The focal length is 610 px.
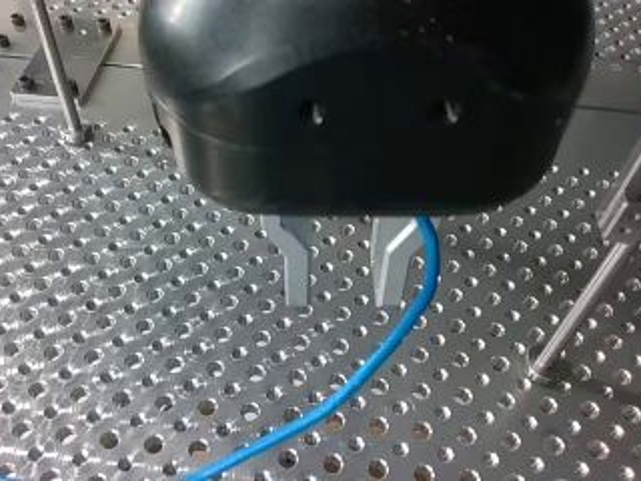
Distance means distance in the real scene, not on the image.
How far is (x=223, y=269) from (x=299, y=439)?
10.6 cm

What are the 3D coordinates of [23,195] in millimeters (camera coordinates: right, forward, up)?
(-179, 363, 27)

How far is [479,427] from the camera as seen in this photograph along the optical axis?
28.4cm

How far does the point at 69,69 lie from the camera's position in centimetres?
43.8

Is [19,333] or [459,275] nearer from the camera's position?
[19,333]

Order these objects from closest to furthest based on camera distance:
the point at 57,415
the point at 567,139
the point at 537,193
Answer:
the point at 57,415, the point at 537,193, the point at 567,139

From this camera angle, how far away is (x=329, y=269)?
34.1 cm

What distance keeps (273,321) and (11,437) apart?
0.13 meters

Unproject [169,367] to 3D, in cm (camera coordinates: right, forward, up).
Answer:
(-7.4, 29.4, -6.2)

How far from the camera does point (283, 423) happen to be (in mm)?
278

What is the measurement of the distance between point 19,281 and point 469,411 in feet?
0.79

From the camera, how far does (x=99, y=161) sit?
0.39 metres

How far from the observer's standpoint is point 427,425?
28.3 cm

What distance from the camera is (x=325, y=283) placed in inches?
13.15

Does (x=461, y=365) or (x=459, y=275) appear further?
(x=459, y=275)

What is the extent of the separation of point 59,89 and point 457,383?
0.938ft

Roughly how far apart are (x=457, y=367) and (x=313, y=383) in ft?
0.24

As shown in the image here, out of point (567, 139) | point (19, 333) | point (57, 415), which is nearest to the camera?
point (57, 415)

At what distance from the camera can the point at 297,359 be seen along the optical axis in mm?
301

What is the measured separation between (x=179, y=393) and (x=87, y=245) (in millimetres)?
110

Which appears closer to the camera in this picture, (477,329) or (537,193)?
(477,329)

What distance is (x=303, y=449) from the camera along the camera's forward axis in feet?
0.89

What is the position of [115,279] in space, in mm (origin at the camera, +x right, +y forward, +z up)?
(-111, 326, -21)
